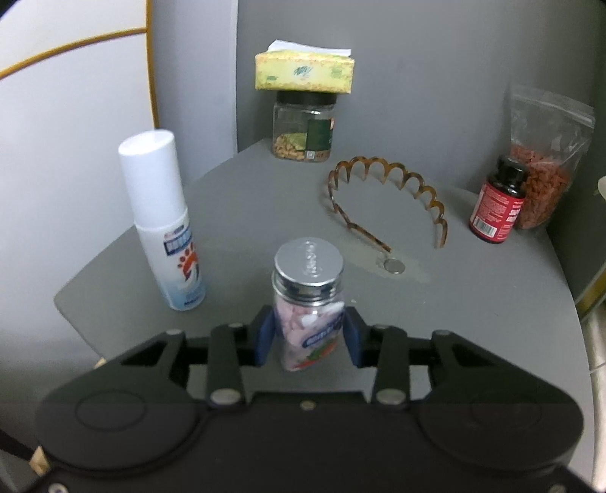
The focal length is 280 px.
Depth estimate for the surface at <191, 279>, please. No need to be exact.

0.18 metres

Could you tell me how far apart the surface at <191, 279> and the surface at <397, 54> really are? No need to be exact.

0.41 metres

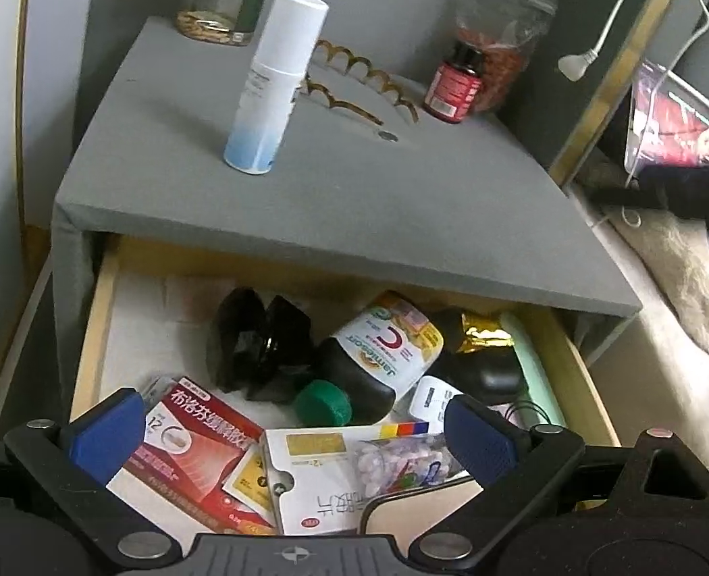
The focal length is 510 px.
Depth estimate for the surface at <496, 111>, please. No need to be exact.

0.61 metres

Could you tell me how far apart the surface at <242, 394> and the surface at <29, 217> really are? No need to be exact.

0.39 metres

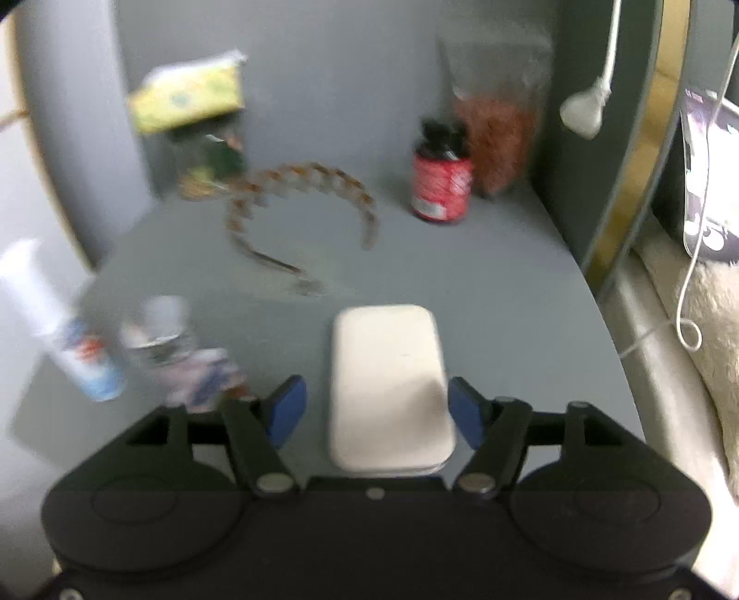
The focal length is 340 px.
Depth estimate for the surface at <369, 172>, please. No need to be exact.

0.40 metres

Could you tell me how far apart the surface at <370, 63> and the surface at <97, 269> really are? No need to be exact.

0.40 metres

